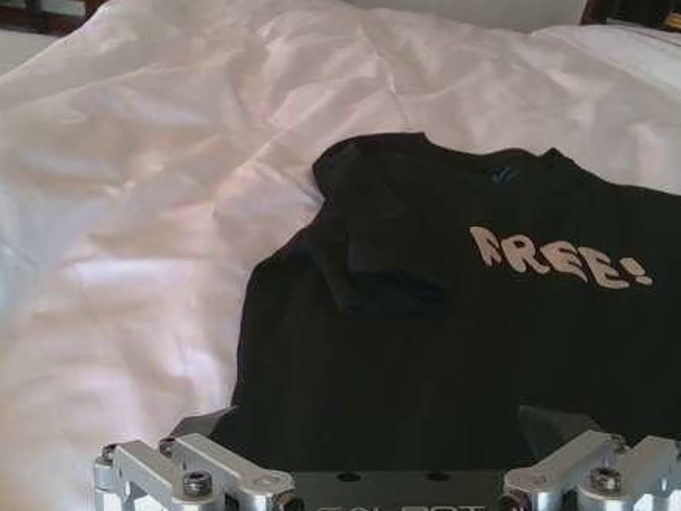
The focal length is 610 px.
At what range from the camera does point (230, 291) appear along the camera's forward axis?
1.310ft

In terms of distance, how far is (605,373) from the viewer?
0.390 meters

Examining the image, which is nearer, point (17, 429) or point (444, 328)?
point (17, 429)

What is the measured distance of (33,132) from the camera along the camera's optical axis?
0.509 m

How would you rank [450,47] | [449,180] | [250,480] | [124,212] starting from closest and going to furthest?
1. [250,480]
2. [124,212]
3. [449,180]
4. [450,47]

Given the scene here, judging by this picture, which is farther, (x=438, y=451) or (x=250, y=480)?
(x=438, y=451)

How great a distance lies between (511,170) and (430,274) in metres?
0.280

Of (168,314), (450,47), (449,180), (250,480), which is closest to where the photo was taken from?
(250,480)

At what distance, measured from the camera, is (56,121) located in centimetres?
55.4

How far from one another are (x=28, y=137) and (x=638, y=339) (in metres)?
0.493

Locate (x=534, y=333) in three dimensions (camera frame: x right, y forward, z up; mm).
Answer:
(134, 420, -54)

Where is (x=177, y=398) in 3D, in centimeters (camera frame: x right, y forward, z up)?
(-8.7, 32.4, -7.6)

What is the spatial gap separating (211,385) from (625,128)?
82.0 cm

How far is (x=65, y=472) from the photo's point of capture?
28.3cm

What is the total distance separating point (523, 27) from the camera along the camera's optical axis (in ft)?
11.748

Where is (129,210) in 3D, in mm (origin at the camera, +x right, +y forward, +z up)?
(-161, 469, 34)

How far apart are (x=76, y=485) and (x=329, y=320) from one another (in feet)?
0.555

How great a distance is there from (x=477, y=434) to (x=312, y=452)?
9.2 cm

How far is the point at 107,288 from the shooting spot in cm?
39.5

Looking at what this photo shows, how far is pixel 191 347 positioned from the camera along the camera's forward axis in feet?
1.168

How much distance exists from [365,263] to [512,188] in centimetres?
27.4

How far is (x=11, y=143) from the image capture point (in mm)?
470

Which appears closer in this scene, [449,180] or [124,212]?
[124,212]
